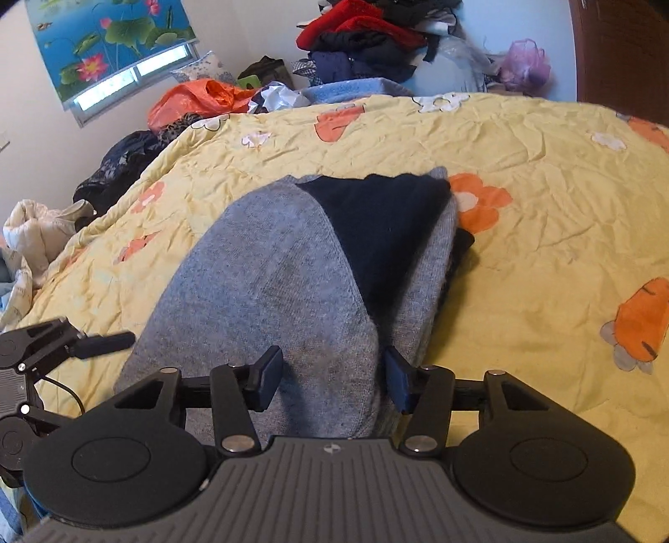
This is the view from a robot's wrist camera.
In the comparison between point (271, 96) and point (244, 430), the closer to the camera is point (244, 430).
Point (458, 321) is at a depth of 18 cm.
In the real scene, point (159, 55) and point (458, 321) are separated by 262 cm, point to point.
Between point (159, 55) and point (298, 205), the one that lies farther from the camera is point (159, 55).
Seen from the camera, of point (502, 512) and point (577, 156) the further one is point (577, 156).
